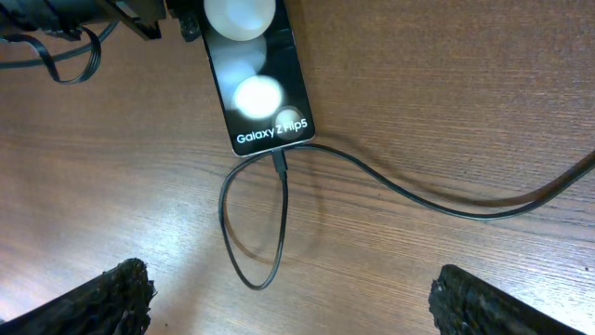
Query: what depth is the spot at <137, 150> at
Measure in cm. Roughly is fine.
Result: 35 centimetres
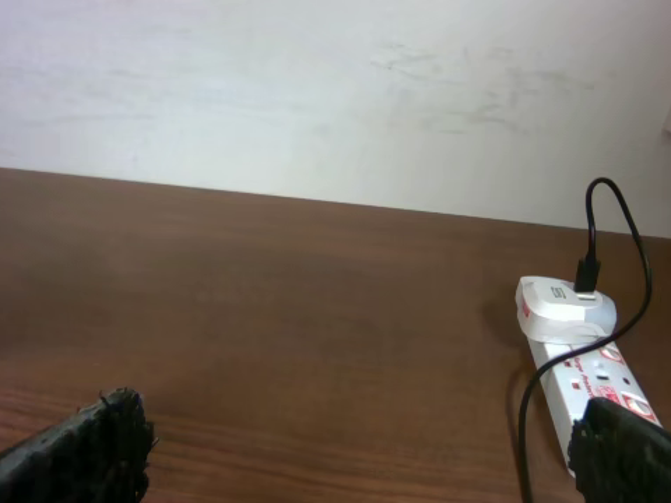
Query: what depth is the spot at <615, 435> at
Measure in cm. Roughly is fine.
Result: 8 centimetres
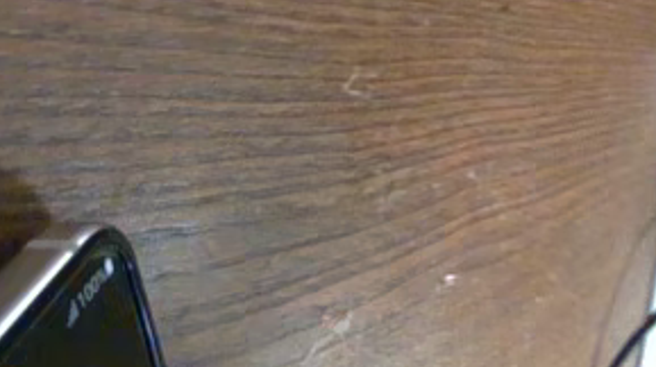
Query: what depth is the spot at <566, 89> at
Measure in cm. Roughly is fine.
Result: 23 centimetres
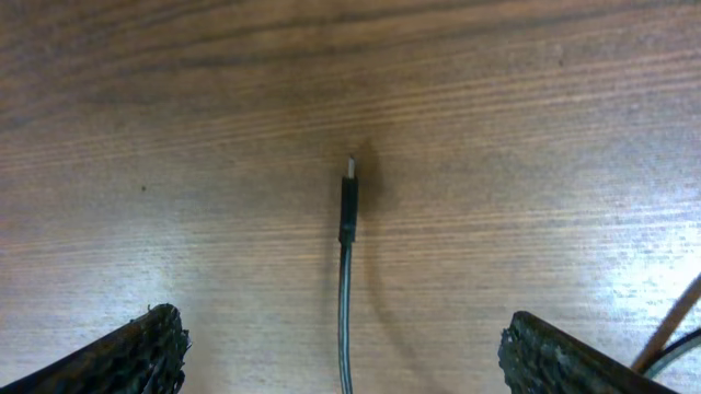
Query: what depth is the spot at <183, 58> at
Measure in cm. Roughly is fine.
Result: 14 centimetres
